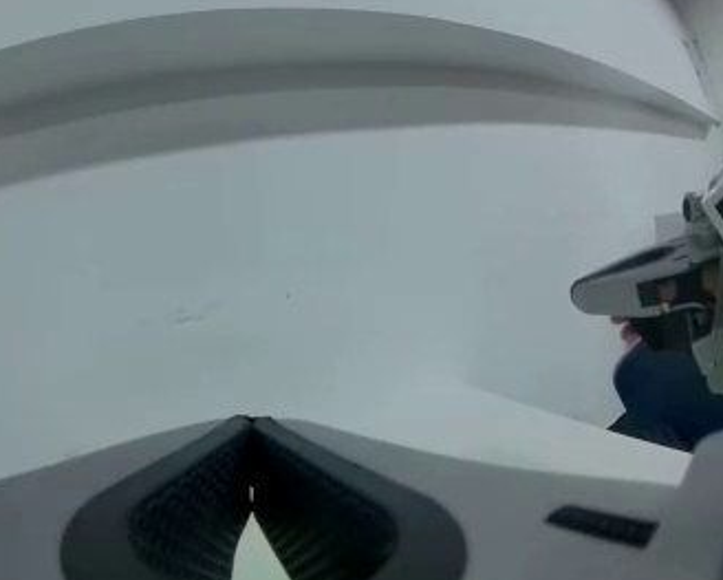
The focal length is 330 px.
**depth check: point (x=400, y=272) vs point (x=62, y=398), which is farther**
point (x=400, y=272)

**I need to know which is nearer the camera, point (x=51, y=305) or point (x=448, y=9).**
point (x=51, y=305)

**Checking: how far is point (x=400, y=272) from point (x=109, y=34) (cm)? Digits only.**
64.0

